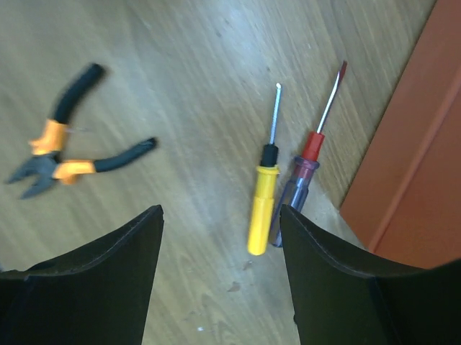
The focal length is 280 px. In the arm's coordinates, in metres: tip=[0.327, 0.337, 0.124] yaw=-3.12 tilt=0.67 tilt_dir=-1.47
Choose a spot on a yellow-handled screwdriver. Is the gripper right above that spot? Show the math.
Yellow-handled screwdriver: at (268, 170)
Spot straight below the gripper: (232, 172)
Offset right in the picture ≈ 0.030 m
Offset up in the picture ≈ 0.005 m
Picture right, in the arm's axes = (cos(yaw), sin(yaw)) = (cos(-3.12), sin(-3.12)) = (-1.000, -0.022)
Picture up, in the arm's axes = (-sin(yaw), cos(yaw)) = (0.022, -1.000)
Move = offset right × picture right + offset up × picture up = 0.030 × (-1.000, -0.022) + 0.005 × (0.022, -1.000) = (-0.030, -0.006) m
Target = tip + move = (0.327, 0.337) + (-0.030, -0.006) = (0.297, 0.331) m
Length of the move = √((-0.030)² + (-0.006)²) = 0.031 m
Lined up (within 0.02 m)? 0.031 ≥ 0.02, so no
